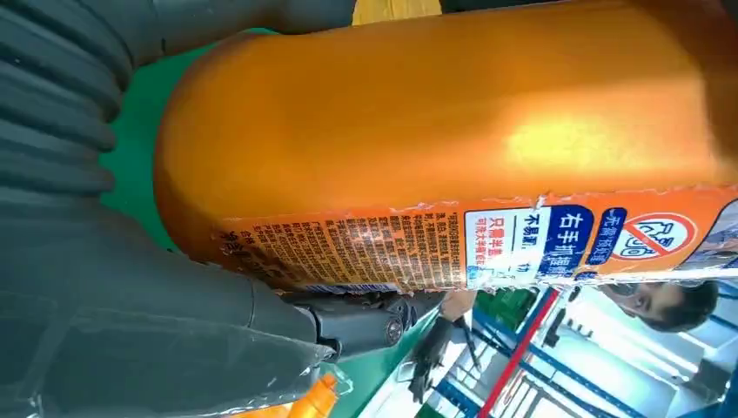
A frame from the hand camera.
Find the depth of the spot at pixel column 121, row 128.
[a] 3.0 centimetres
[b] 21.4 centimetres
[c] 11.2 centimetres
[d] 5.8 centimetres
b
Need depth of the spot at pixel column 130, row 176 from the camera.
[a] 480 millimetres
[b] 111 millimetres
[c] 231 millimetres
c
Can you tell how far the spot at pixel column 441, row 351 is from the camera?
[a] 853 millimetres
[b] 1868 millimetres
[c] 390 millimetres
a
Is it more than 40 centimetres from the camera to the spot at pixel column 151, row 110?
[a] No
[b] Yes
a
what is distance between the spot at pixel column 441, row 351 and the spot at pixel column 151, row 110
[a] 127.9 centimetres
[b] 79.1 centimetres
b
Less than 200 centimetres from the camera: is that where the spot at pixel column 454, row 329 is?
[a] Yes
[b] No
a
